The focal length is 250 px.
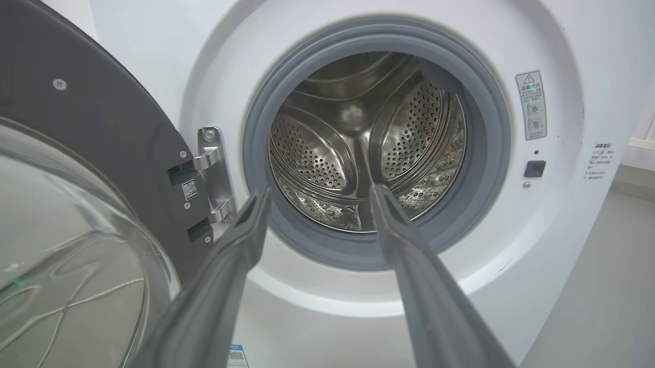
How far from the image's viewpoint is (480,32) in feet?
0.847

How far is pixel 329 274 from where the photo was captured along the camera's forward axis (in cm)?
41.3

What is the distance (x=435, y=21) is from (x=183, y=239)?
0.357 metres

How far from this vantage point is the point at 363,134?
27.67 inches

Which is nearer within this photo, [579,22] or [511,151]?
[579,22]

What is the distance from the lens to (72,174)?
0.177 meters

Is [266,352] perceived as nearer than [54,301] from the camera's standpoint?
No

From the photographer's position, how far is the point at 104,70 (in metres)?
0.192

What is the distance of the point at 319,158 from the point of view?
0.743m

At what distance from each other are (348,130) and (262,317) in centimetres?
48.7

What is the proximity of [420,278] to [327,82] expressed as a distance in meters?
0.636

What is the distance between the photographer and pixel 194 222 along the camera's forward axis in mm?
293

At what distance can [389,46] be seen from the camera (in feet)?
0.876

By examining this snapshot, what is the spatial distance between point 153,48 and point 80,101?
0.118 m

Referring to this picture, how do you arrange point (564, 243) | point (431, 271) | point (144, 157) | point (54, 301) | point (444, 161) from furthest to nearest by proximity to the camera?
point (444, 161), point (564, 243), point (144, 157), point (54, 301), point (431, 271)

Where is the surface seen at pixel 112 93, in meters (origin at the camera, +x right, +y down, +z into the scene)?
(-0.173, -0.068, 0.200)

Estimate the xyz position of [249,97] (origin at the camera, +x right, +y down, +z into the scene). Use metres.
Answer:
(-0.091, -0.095, 0.301)

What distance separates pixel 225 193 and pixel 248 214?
28.1cm

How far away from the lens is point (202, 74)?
285mm

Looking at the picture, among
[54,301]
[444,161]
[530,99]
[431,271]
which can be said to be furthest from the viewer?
[444,161]

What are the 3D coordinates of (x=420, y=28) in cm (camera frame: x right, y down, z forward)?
(9.8, -15.5, 25.8)

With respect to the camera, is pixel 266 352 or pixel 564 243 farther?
pixel 266 352

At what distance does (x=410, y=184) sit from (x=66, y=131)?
2.318ft
